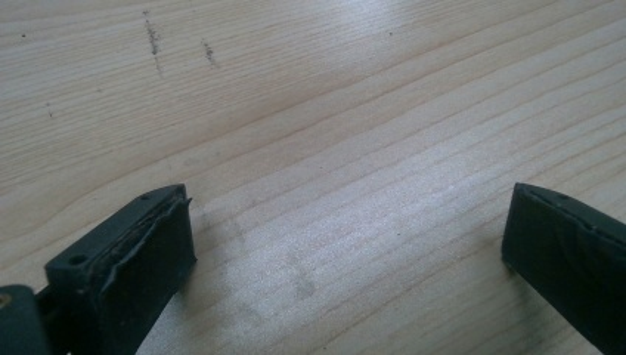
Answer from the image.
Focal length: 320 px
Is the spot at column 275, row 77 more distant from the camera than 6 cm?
yep
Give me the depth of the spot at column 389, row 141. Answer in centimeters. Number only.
11.4
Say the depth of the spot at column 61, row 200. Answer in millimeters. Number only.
105
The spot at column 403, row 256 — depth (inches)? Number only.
3.8
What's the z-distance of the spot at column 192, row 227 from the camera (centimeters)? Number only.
10.1
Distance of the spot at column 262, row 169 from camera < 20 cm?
yep
